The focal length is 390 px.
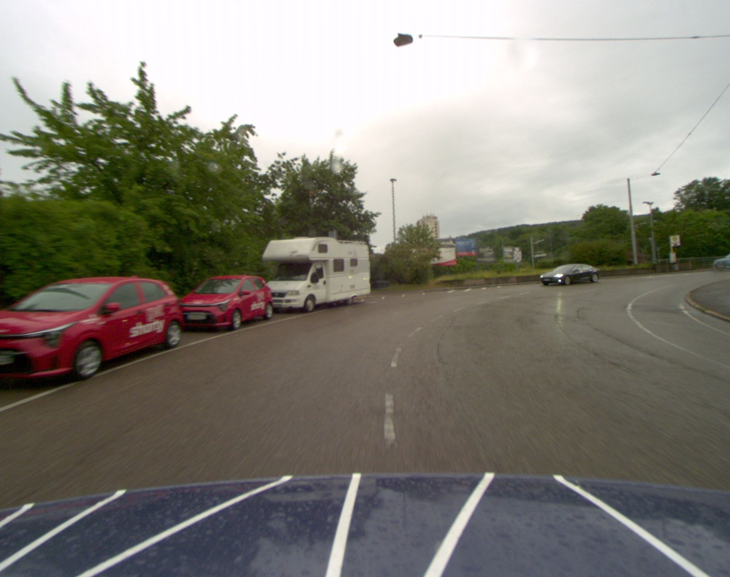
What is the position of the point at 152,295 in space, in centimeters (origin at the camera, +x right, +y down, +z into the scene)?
(-413, 13, 751)

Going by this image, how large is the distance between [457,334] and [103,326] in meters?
8.71

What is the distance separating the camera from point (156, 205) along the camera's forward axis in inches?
496

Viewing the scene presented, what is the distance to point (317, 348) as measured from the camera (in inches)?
344

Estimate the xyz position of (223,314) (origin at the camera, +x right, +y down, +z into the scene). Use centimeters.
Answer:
(-366, 65, 1008)

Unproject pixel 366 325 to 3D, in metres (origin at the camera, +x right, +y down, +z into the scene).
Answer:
(0.03, 1.25, 13.40)

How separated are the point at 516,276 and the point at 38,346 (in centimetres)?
3960

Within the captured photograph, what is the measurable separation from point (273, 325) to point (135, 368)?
17.6ft

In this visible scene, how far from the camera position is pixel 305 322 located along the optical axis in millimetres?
12923

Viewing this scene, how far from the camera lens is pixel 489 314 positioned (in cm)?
1634

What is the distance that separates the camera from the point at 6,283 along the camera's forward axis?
868 centimetres

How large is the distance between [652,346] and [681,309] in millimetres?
9389

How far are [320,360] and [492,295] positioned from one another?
67.7 feet

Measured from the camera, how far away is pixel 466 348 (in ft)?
30.8

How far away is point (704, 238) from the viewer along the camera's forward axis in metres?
56.5

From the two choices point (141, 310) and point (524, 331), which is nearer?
point (141, 310)

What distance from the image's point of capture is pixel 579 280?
28.4 m

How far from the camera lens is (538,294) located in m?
25.7

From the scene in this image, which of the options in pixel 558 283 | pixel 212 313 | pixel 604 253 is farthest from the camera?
pixel 604 253

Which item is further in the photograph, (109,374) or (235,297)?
(235,297)

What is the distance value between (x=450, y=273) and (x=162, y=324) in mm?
38956

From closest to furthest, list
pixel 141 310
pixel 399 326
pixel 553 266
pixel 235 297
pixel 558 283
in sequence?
pixel 141 310
pixel 235 297
pixel 399 326
pixel 558 283
pixel 553 266
